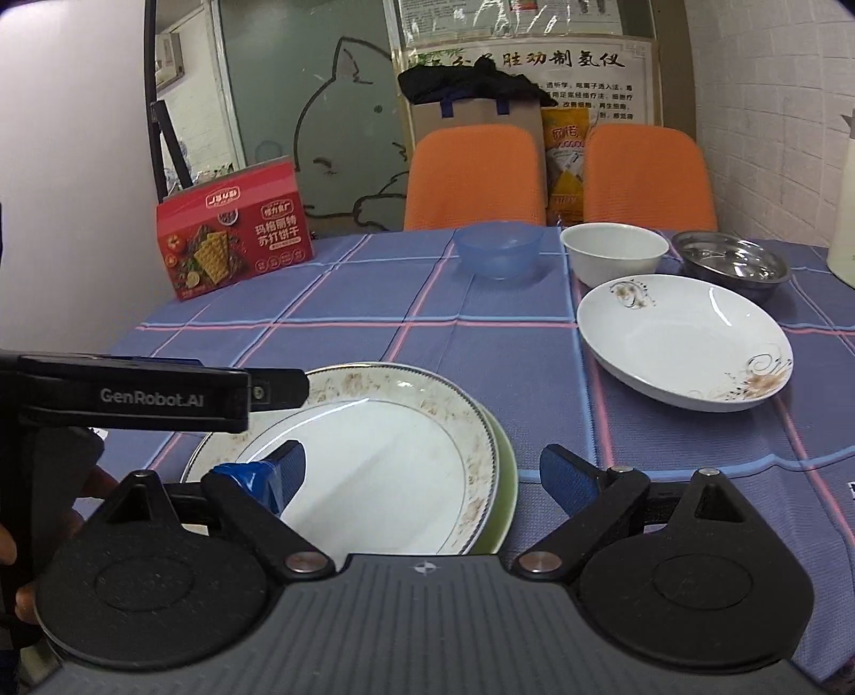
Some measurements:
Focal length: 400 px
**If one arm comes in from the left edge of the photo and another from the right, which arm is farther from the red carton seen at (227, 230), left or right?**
Right.

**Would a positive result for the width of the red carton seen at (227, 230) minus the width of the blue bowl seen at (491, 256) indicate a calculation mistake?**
No.

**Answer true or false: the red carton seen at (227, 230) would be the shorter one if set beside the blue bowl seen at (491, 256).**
False.

